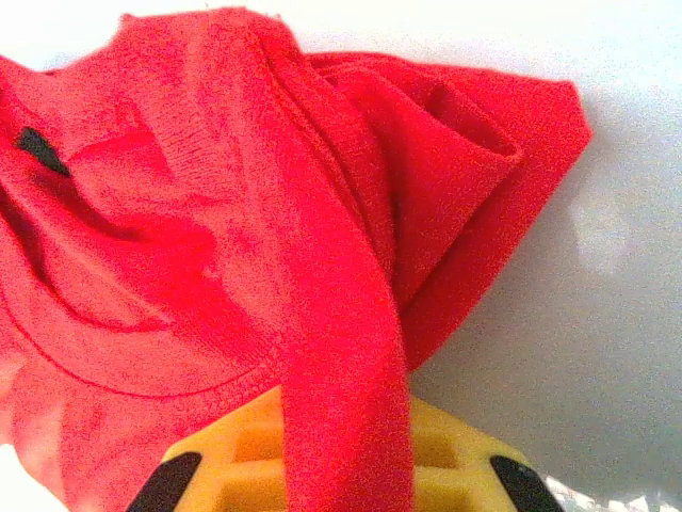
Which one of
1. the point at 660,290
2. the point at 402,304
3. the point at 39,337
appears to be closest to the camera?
the point at 660,290

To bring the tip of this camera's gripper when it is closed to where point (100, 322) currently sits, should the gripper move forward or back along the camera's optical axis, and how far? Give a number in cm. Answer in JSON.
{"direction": "forward", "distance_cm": 3.2}

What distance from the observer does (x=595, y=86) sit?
7.1 cm

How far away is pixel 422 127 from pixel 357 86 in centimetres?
1.7

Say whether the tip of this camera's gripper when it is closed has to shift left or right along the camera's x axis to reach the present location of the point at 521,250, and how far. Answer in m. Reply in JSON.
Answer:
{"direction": "right", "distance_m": 0.034}

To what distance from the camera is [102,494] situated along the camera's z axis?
0.128m

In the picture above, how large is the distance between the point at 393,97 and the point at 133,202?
7.2cm

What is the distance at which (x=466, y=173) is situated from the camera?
83mm

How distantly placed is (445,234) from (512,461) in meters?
0.044

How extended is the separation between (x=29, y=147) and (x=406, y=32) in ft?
0.406

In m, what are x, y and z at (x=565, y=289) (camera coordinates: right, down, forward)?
(0.042, 0.006, 0.077)

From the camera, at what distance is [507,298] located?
0.274 ft

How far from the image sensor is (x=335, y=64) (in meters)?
0.096

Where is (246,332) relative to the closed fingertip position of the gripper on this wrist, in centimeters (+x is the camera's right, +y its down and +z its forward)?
(-2.4, -1.5, 1.0)

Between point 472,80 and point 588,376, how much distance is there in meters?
0.061

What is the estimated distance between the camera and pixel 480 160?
0.268ft

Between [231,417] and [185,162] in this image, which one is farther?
[185,162]

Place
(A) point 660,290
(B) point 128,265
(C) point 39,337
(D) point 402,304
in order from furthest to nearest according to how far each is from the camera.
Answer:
(C) point 39,337 → (B) point 128,265 → (D) point 402,304 → (A) point 660,290

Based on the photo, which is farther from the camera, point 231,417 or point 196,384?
point 196,384

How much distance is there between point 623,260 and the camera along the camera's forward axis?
2.82 inches

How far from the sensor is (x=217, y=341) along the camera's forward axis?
0.347ft

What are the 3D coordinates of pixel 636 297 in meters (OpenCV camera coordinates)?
(0.051, 0.007, 0.071)

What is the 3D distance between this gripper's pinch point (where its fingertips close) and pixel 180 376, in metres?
0.047

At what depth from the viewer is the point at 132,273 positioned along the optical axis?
0.113 metres

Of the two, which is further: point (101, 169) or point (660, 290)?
point (101, 169)

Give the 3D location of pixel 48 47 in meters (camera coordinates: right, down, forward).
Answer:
(-0.130, -0.093, 0.186)
